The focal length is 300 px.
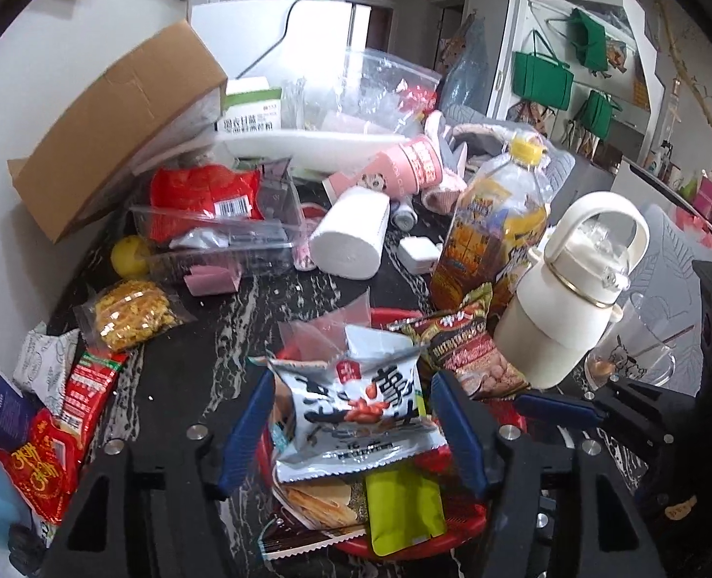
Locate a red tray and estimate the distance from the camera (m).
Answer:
(470,517), 0.123 m

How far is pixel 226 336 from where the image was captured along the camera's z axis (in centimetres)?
26.4

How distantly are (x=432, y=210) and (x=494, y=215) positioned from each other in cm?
28.6

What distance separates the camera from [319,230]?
327mm

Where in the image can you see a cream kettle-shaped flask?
[568, 301]

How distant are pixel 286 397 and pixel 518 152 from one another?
260 mm

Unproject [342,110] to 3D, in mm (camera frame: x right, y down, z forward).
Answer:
(-22, -304, 449)

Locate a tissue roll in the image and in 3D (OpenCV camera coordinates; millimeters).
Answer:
(352,237), at (-4, -54, 317)

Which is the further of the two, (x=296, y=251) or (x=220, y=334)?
(x=296, y=251)

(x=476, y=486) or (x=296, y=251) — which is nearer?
(x=476, y=486)

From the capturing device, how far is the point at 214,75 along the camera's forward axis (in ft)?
0.639

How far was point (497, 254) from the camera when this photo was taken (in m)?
0.245

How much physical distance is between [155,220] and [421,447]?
0.311 meters

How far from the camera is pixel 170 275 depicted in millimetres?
287

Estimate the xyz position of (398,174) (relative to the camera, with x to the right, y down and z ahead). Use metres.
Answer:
(0.063, -0.167, 0.415)

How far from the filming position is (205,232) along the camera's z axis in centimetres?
30.2

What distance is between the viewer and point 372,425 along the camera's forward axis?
4.98 inches

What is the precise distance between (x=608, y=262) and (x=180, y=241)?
0.405m

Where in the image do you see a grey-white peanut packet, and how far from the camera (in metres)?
(362,404), 0.131 metres

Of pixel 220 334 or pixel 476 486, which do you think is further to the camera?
pixel 220 334

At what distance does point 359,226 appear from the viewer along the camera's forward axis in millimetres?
331

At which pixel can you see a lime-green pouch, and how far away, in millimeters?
[403,512], 117 millimeters

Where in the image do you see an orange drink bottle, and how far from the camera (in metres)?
(494, 223), 0.233 metres
